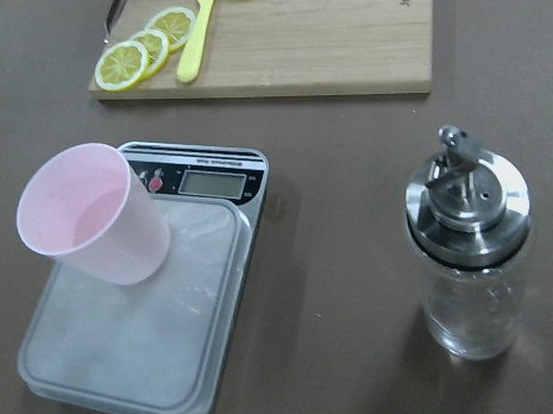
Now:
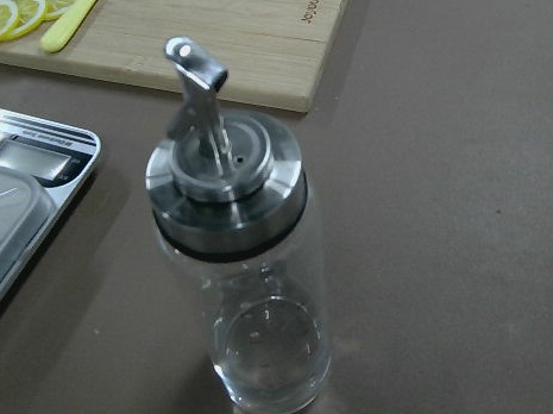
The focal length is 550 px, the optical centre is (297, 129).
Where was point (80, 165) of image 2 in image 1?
[257, 181]
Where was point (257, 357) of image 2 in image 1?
[487, 322]
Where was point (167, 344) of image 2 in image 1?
[378, 314]
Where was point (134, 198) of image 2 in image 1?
[306, 198]
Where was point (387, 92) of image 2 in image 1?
[497, 57]
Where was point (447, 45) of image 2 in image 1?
out of view
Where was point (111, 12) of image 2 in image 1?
[225, 32]
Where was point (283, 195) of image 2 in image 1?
[523, 217]
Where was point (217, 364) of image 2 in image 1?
[445, 329]
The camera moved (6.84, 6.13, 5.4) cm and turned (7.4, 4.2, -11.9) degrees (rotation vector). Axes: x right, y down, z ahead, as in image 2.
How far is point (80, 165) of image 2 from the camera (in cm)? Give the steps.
Same point in image 1: (257, 181)
Lens distortion: small
Without the rotation = (257, 181) rotated by (-7.4, -4.2, 11.9) degrees = (198, 240)
Disparity in x = 198 − 80 = 118 px
Pixels from centre = 198 − 297 = -99 px
Depth = (focal length × move right − pixels from centre × move ahead) / disparity = (550 × 6.84 − (-99) × 5.4) / 118 = (3762 − (-534.6)) / 118 = 4296.6 / 118 = 36.4 cm
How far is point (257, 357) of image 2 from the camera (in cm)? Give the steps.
Same point in image 1: (487, 322)
Lens distortion: small
Without the rotation = (487, 322) rotated by (-7.4, -4.2, 11.9) degrees = (400, 434)
Disparity in x = 400 − 257 = 143 px
Pixels from centre = 400 − 297 = 103 px
Depth = (focal length × move right − pixels from centre × move ahead) / disparity = (550 × 6.84 − 103 × 5.4) / 143 = (3762 − 556.2) / 143 = 3205.8 / 143 = 22.4 cm
